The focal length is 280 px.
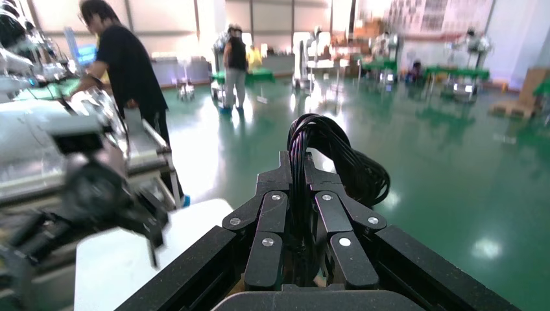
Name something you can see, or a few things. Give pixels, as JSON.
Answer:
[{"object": "cord", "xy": [324, 146]}]

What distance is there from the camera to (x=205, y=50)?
16.853 feet

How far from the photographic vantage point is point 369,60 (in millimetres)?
5512
